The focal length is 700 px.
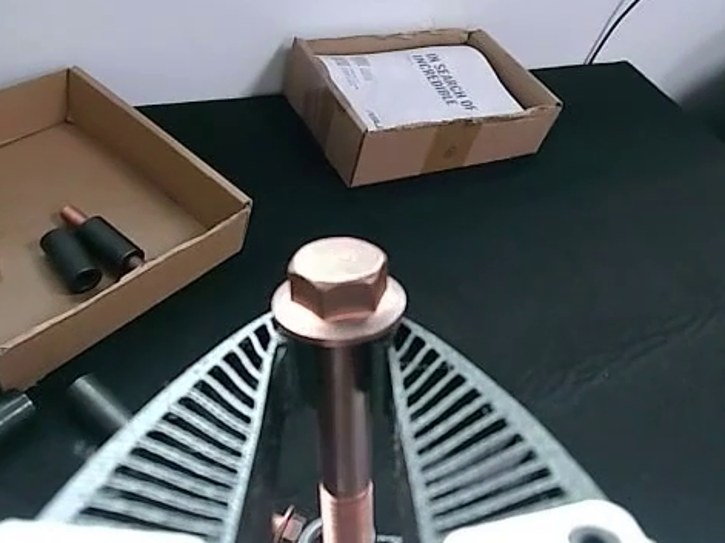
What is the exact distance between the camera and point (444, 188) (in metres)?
0.483

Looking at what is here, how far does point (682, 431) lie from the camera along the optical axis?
1.345 ft

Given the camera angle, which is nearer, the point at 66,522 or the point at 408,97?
the point at 66,522

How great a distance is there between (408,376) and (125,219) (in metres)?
0.309

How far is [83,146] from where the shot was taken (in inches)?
16.23

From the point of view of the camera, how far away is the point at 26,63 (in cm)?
42.7

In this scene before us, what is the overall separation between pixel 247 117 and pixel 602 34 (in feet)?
1.325

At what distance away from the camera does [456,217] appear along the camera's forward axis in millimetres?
468

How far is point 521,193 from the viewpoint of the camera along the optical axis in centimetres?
50.5

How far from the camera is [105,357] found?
1.110 feet

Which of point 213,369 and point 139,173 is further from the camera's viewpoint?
point 139,173

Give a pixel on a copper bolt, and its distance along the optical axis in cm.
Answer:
(337, 399), 12.5 cm

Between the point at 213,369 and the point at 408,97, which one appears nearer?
the point at 213,369

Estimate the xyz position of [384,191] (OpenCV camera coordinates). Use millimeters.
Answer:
(14, -54, 465)

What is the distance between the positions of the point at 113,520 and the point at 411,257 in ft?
1.157

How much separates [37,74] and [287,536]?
1.034 feet

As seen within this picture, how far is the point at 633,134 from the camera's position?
60.1 cm

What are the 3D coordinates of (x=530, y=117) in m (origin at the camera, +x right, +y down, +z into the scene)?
(0.125, -0.114, 0.509)
